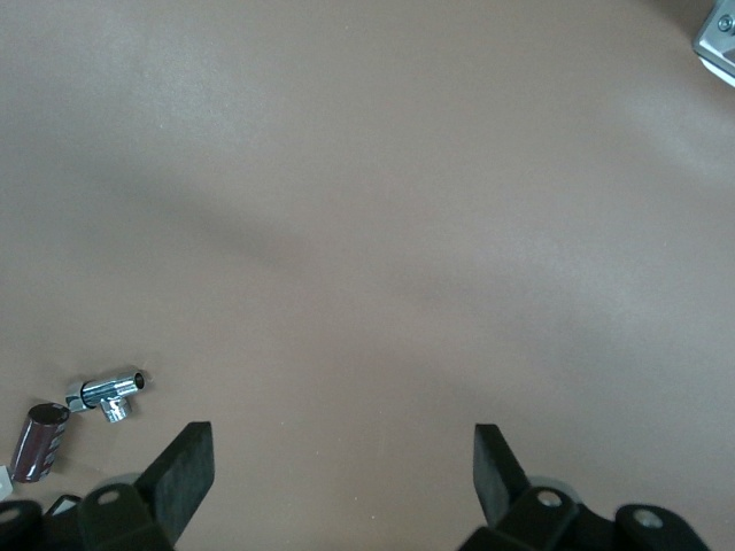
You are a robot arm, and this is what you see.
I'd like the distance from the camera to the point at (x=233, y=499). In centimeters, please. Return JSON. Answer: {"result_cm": 41.1}
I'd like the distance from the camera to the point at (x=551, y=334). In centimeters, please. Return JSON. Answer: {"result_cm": 38.7}
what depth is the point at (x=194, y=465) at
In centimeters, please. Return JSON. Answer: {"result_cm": 13.6}
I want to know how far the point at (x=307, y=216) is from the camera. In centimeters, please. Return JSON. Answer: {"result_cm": 36.3}
